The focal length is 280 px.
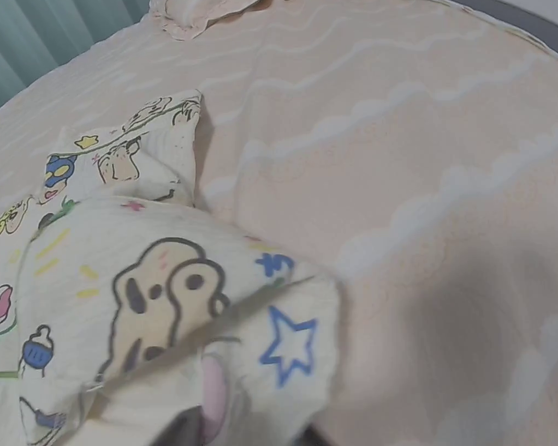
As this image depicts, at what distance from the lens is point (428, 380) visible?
0.078 m

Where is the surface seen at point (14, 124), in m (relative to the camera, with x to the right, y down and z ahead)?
(-0.571, -0.248, 0.454)

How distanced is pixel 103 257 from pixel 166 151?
0.334 feet

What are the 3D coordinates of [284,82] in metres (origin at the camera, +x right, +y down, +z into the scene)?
(0.007, -0.111, 0.218)

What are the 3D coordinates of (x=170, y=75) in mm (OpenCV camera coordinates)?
(-117, -173, 294)

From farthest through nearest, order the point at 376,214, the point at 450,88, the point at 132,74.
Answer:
the point at 132,74 > the point at 450,88 > the point at 376,214

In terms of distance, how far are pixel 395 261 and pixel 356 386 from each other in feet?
0.162

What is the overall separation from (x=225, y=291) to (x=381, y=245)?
0.069m

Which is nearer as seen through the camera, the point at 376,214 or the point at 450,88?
the point at 376,214

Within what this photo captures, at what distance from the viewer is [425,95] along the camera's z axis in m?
0.181

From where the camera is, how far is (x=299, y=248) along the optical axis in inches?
4.56

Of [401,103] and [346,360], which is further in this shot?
[401,103]

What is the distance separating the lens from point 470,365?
0.079 metres

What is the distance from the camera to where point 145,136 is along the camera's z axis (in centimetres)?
18.5

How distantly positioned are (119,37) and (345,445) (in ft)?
3.257

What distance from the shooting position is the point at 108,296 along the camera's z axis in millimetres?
70

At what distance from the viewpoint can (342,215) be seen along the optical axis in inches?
4.90

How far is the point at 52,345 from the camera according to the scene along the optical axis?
6.4 centimetres

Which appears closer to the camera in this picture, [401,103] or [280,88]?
[401,103]

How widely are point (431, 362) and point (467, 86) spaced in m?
0.208

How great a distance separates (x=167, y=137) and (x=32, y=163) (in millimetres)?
227

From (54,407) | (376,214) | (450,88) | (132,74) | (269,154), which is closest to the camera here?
(54,407)

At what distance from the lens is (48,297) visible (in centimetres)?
7.0
